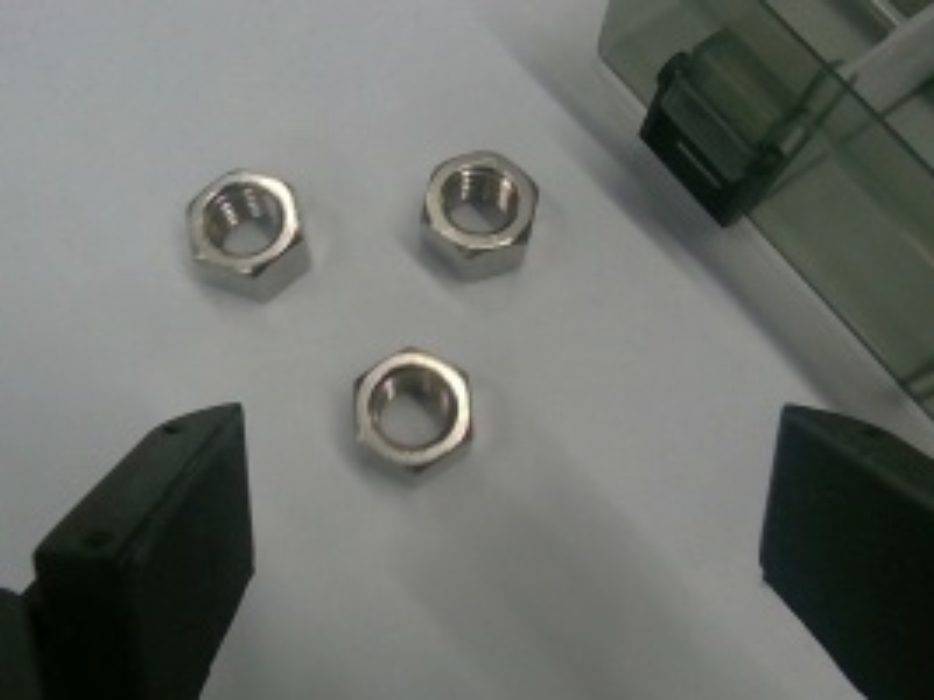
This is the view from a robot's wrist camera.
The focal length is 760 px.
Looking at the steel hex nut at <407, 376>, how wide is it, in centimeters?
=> around 2.0 centimeters
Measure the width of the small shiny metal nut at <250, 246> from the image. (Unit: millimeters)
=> around 20 millimeters
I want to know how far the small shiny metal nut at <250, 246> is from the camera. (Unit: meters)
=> around 0.153 meters
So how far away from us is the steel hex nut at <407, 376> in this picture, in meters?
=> around 0.139 meters
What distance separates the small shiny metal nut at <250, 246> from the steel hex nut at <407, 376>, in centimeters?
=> around 4.4 centimeters
